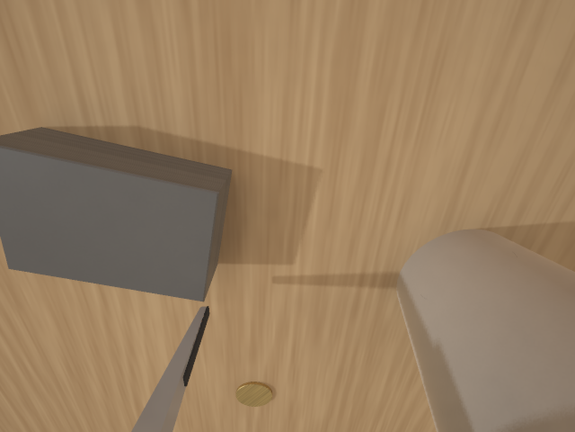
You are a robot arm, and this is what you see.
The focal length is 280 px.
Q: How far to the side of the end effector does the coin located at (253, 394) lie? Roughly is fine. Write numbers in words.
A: Left by four centimetres
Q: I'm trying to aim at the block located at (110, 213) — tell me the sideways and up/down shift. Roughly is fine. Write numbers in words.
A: Left by seven centimetres; up by five centimetres
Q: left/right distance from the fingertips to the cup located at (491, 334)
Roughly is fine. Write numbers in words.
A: Right by four centimetres
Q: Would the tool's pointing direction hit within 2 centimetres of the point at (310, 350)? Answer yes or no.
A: No
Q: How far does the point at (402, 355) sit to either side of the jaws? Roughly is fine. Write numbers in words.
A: Right by five centimetres
